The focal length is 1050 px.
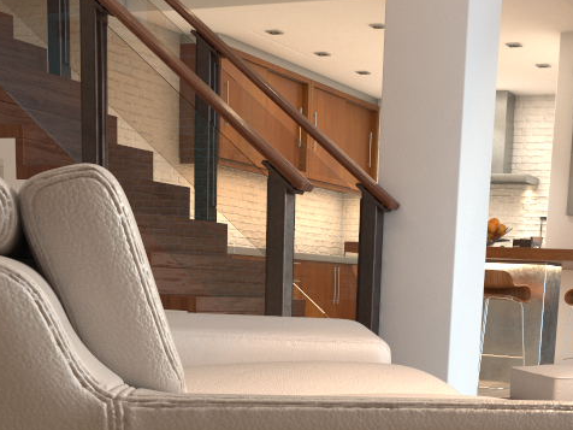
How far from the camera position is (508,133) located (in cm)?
1229

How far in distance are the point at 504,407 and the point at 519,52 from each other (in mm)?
9660

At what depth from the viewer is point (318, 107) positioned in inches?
477

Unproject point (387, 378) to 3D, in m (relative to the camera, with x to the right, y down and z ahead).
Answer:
(0.22, 0.35, 2.35)

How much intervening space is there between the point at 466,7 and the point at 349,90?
289 inches

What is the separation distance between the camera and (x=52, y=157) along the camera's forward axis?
221 inches

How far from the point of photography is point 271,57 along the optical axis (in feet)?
37.1

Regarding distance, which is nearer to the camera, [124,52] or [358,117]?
[124,52]

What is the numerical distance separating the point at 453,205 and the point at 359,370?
303cm

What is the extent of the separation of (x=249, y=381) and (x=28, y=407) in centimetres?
137

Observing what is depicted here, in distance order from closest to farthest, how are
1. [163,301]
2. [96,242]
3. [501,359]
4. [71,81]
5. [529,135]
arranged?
[96,242] < [163,301] < [71,81] < [501,359] < [529,135]

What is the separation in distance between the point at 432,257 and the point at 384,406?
443cm

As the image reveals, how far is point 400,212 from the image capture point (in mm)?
5521

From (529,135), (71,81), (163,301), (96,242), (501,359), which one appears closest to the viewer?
(96,242)

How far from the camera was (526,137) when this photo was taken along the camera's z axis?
12384 mm

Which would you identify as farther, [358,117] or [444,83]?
[358,117]

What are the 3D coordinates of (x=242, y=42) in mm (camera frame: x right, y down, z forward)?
(-385, -1556, 10851)

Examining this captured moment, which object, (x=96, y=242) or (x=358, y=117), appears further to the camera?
(x=358, y=117)

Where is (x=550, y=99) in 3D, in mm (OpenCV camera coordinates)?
(2960, -1281, 12278)

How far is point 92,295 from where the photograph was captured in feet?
4.00

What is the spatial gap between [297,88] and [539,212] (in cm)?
302

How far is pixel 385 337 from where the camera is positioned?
5508 mm

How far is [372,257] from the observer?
548 centimetres
